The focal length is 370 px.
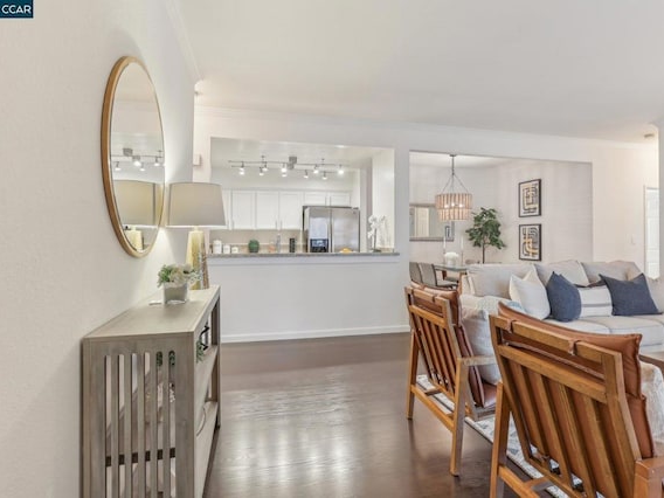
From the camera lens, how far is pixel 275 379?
3.21 meters

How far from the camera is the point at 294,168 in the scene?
6.54m

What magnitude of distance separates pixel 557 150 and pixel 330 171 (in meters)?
3.59

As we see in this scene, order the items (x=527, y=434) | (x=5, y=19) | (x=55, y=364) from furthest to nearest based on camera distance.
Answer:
(x=527, y=434)
(x=55, y=364)
(x=5, y=19)

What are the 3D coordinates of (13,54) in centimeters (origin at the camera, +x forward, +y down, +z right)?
(84, -44, -72)

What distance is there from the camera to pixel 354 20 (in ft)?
8.56

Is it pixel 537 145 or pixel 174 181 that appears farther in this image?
pixel 537 145

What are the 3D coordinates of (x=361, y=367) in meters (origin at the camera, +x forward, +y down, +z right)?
(3.48, 1.12, 0.28)

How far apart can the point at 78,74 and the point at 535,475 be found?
2.56m

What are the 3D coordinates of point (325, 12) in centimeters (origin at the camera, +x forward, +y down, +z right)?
(252, -161, -4)

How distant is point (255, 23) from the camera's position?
105 inches

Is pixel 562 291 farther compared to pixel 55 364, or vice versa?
pixel 562 291

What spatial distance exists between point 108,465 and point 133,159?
1225mm

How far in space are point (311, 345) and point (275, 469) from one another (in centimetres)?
225

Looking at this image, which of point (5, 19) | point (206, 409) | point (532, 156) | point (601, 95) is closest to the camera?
point (5, 19)

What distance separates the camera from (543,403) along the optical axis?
132 cm

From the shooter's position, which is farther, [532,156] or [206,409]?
[532,156]

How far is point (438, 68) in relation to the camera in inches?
131

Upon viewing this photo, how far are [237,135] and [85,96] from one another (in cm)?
332

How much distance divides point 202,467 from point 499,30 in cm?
336

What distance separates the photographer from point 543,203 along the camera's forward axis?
6666mm

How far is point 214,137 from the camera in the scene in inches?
171

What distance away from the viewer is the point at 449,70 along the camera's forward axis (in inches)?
133
